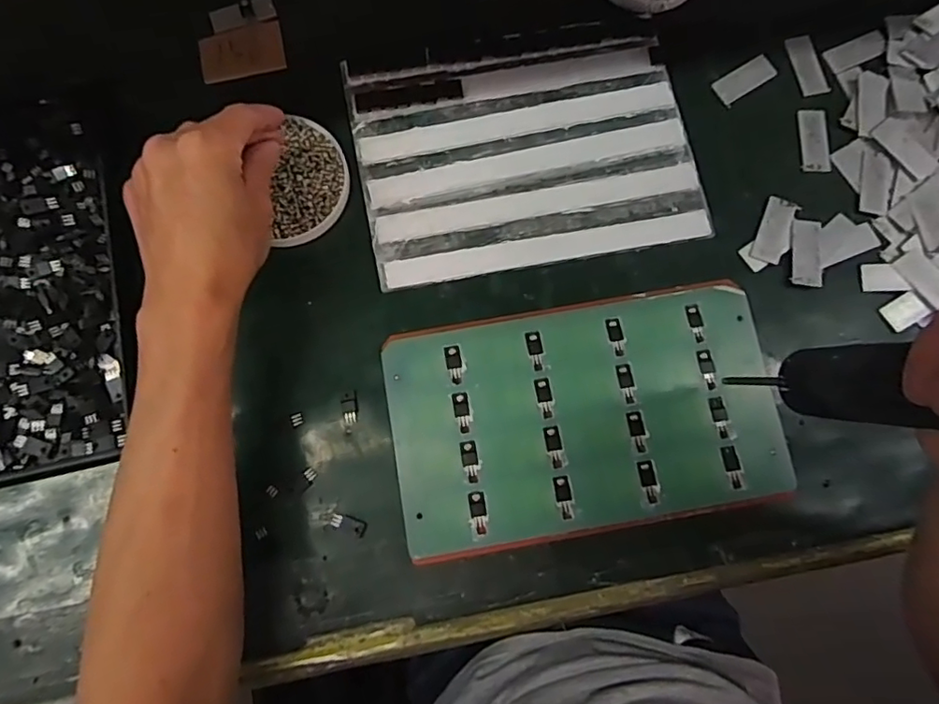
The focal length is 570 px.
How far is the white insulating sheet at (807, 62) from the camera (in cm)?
44.7
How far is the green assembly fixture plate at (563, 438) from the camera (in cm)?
38.2
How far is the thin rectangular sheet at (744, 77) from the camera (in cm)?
44.5
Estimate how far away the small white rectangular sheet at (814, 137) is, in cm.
43.5
